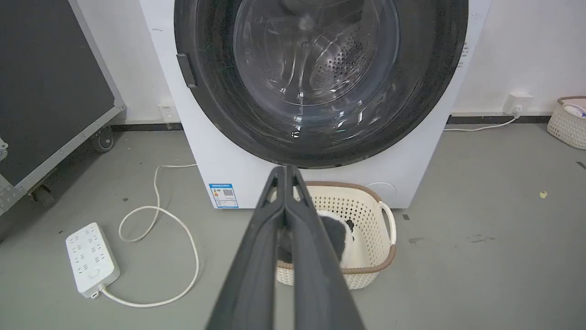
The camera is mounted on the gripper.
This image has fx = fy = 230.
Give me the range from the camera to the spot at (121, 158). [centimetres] 104.5 centimetres
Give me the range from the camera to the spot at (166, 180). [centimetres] 89.6 centimetres
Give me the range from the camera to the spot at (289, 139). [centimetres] 49.9 centimetres
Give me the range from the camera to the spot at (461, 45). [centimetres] 34.8 centimetres
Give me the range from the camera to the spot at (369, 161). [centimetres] 56.9 centimetres
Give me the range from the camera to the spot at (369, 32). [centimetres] 41.9 centimetres
